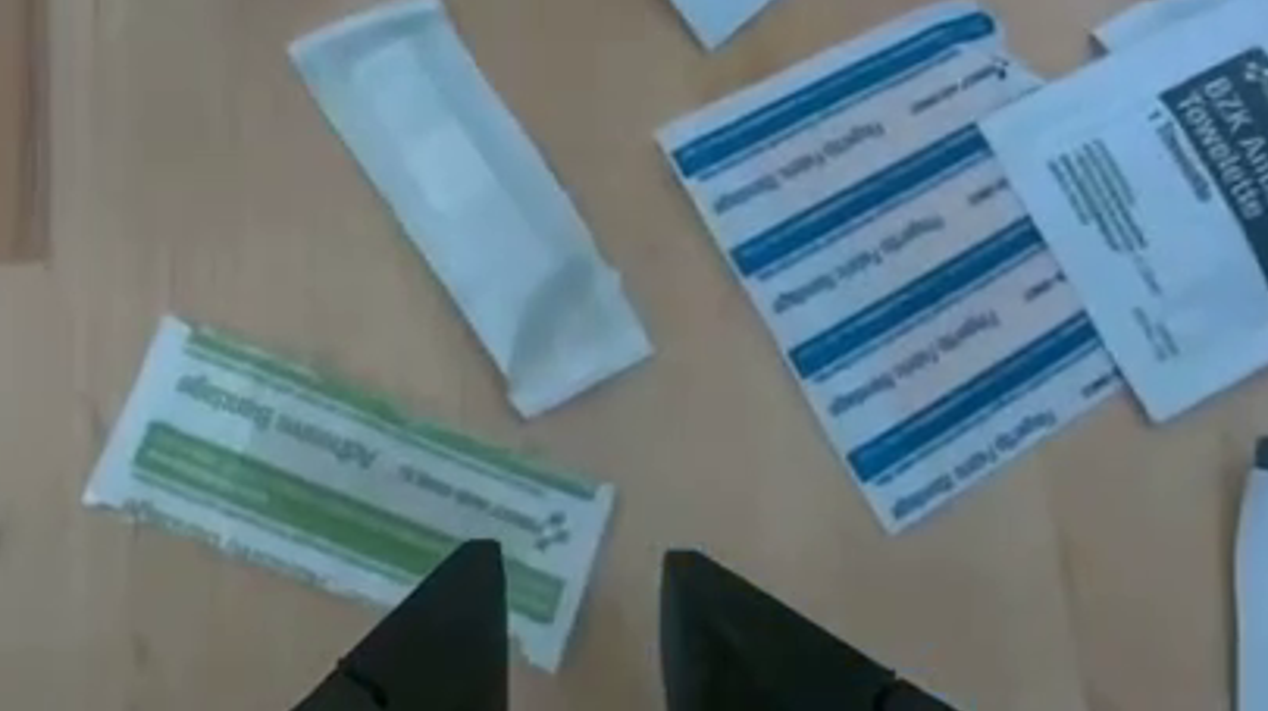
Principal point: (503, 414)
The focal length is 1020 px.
Report x, y, z in millimetres for the blue-striped packet, relative to the camera, with axes x right, y down, z forward. -> (56, -22, 142)
